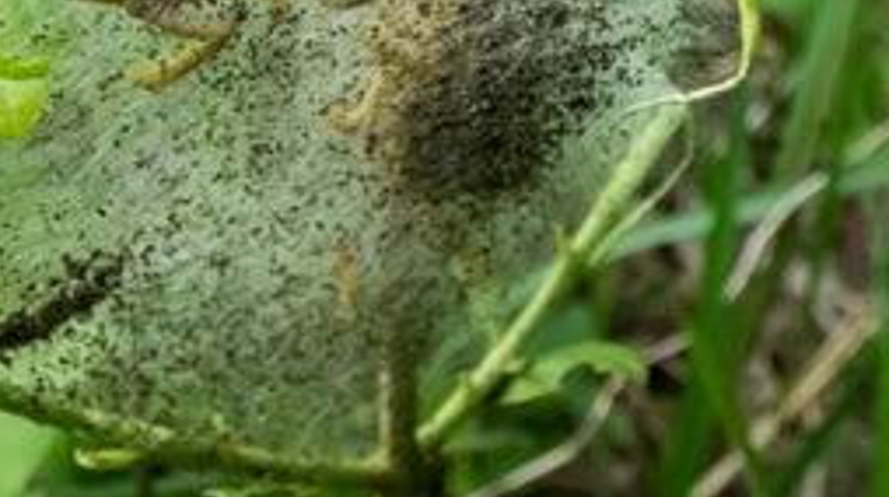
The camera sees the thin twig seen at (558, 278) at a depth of 36.2 cm.
